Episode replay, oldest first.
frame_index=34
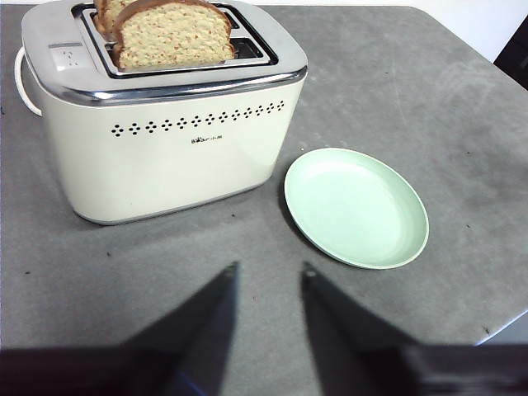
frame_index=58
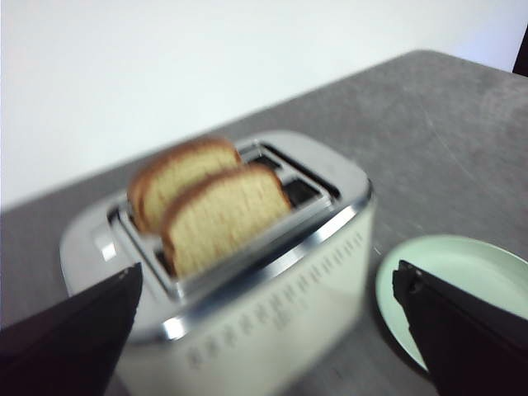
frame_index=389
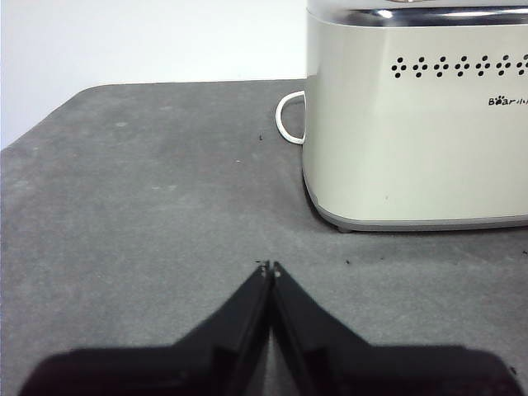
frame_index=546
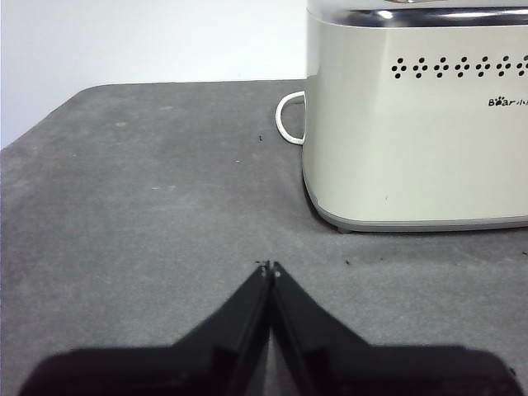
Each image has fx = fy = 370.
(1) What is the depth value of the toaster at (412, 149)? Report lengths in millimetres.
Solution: 270 mm
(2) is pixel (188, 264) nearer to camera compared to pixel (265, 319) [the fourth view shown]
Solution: No
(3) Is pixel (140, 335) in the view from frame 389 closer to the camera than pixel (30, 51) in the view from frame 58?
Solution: Yes
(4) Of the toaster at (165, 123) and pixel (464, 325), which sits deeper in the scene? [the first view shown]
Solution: Pixel (464, 325)
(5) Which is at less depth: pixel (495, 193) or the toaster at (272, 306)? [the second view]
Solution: The toaster at (272, 306)
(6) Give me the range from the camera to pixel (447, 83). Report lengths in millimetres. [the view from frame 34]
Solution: 814 mm
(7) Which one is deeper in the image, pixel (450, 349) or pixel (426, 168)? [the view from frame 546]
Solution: Pixel (426, 168)
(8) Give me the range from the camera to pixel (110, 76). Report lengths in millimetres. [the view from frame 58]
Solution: 625 mm
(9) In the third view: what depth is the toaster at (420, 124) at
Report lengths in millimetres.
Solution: 259 mm
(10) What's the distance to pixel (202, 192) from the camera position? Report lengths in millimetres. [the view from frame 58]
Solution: 275 mm
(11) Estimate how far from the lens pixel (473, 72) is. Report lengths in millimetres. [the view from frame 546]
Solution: 240 mm
